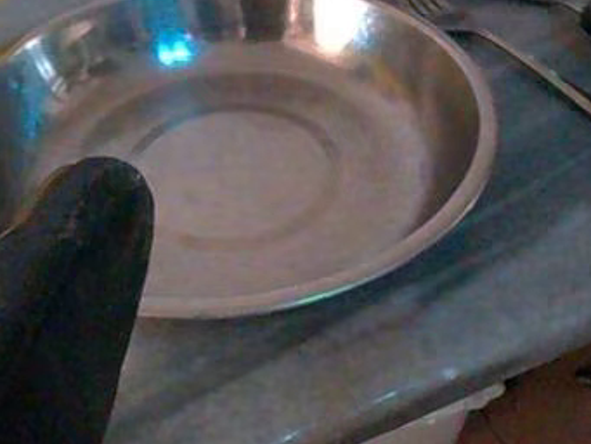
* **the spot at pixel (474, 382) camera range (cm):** 18.0
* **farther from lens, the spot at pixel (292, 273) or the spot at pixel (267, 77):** spot at pixel (267, 77)
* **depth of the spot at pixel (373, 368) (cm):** 18.0
